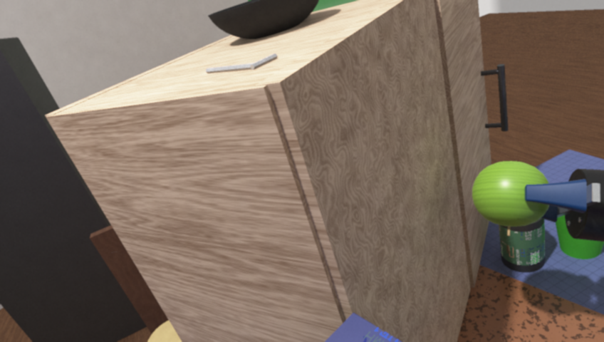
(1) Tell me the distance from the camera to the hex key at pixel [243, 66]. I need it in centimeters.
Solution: 26.6 centimeters
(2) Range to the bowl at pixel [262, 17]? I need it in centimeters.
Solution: 37.1 centimeters
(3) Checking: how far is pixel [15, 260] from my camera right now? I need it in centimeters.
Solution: 158.5 centimeters
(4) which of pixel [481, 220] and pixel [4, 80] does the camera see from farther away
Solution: pixel [4, 80]
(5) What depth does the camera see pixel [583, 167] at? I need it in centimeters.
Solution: 80.2 centimeters
